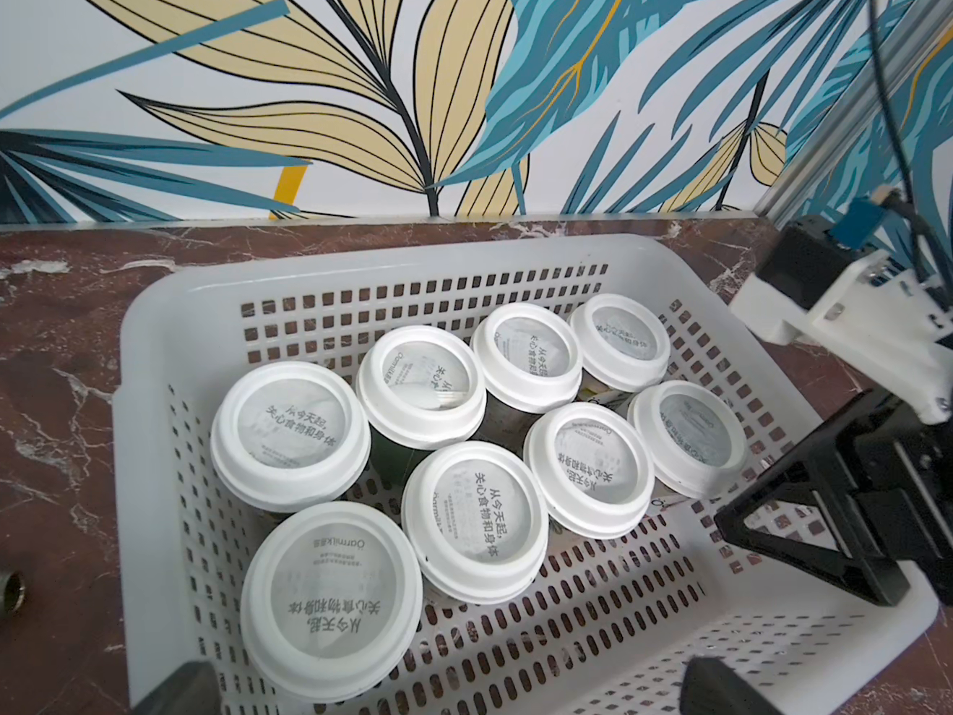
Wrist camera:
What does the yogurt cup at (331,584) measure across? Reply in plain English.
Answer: 6.9 centimeters, roughly.
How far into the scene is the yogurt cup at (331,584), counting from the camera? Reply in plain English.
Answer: 20.1 centimeters.
